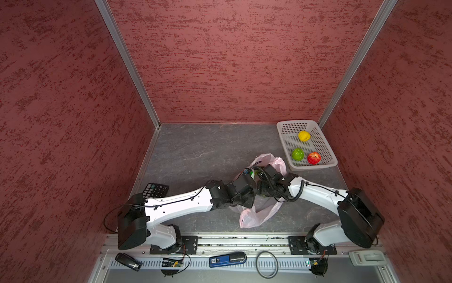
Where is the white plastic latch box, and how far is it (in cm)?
(360, 258), 69.8 cm
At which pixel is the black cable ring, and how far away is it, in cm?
(265, 251), 73.2 cm
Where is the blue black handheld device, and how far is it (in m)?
(232, 258), 0.675 m
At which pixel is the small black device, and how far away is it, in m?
(132, 263), 0.682 m
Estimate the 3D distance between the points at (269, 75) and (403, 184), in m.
0.775
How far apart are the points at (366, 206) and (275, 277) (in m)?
0.463
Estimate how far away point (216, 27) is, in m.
0.785
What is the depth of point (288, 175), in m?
0.656
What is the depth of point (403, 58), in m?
0.677
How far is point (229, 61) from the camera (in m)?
0.912
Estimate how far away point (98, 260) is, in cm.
72.0
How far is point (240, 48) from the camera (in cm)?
86.1
